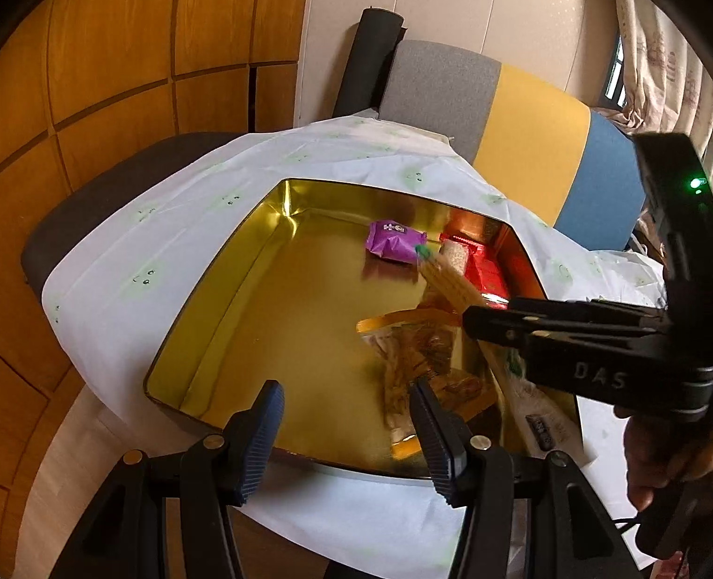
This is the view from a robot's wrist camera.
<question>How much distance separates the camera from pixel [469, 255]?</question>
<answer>11.8 inches</answer>
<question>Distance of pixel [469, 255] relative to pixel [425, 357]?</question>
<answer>6.6 inches</answer>
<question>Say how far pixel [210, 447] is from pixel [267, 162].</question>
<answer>18.5 inches</answer>
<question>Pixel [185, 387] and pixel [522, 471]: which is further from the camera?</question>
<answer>pixel [185, 387]</answer>
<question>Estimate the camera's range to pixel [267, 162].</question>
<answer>17.3 inches</answer>
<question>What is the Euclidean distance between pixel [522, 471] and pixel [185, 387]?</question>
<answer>7.8 inches</answer>
